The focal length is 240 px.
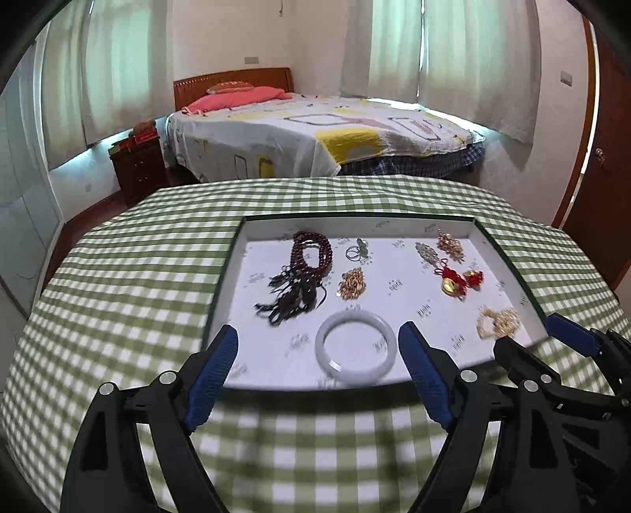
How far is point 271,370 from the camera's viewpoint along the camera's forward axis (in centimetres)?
17.8

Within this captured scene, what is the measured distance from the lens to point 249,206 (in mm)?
377

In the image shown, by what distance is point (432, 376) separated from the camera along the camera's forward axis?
0.08 m

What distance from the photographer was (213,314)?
0.18 m

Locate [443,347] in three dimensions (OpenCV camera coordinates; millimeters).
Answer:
(114, 76, 191)

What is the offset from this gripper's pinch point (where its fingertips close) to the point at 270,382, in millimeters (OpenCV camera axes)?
(-37, 58, 40)

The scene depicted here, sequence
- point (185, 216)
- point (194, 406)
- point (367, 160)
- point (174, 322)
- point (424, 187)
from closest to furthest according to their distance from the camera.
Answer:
1. point (194, 406)
2. point (174, 322)
3. point (185, 216)
4. point (424, 187)
5. point (367, 160)

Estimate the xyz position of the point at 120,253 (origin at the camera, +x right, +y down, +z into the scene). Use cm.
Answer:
(-31.7, -1.7, 29.1)

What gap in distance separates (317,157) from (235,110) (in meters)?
1.25

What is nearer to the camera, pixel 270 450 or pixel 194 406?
pixel 194 406

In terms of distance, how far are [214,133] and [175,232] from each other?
0.81 metres

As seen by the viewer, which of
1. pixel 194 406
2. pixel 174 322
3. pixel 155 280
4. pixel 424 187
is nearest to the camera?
pixel 194 406

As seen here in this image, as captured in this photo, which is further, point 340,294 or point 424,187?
point 424,187

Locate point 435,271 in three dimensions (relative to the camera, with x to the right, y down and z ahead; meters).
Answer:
(0.138, 0.009, 0.263)

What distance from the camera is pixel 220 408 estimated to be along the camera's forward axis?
0.499 ft

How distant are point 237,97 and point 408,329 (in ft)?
7.14

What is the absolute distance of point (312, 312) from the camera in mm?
223

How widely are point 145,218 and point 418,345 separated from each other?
477 mm

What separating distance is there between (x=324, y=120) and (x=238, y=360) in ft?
2.39

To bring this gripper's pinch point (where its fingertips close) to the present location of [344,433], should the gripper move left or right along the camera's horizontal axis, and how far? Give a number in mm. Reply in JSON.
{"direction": "right", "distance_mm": 19}

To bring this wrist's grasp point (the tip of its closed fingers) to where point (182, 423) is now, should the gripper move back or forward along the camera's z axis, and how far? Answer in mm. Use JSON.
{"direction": "back", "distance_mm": 76}

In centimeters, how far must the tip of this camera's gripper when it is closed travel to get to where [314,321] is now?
8.7

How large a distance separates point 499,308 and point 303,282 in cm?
22.5

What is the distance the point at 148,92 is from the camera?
4.261 feet

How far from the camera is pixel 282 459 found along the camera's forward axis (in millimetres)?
126

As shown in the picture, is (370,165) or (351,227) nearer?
(351,227)

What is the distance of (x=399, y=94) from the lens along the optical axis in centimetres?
141.3
